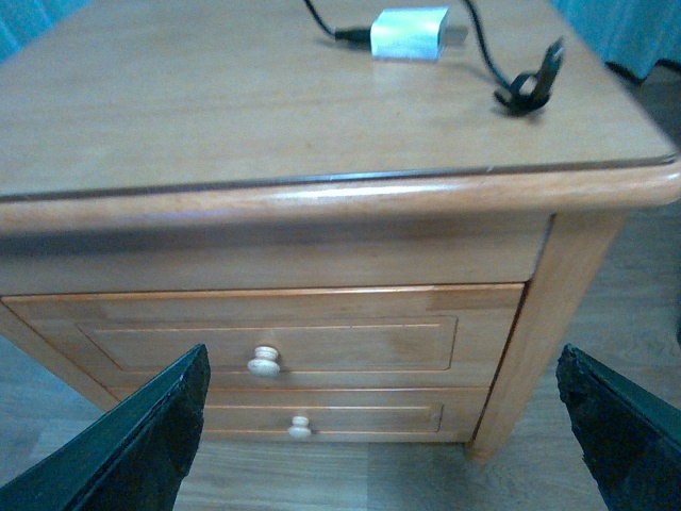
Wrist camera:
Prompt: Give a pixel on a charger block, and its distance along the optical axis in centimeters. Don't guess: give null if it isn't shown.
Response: 410,32, 28.1 centimetres

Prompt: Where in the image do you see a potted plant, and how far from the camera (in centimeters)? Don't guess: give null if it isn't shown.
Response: null

